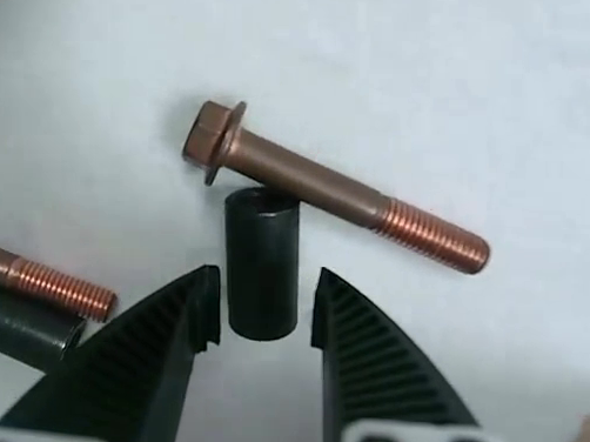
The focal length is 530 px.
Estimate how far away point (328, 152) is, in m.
0.124
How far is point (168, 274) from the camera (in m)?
0.143
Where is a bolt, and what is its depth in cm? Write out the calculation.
Pixel: (330, 196)
Edge pixels: (190, 132), (438, 216)
Span in the image = sqrt((438 - 190)^2 + (216 - 132)^2) = 262 px
Real span: about 6.1 cm
Distance = focal length * real span / span in the image = 530 * 6.1 / 262 = 12.3 cm
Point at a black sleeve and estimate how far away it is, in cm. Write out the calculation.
Pixel: (261, 262)
Edge pixels: (262, 187), (262, 340)
Span in the image = 340 - 187 = 153 px
Real span: about 3.8 cm
Distance = focal length * real span / span in the image = 530 * 3.8 / 153 = 13.2 cm
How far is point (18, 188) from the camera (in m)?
0.140
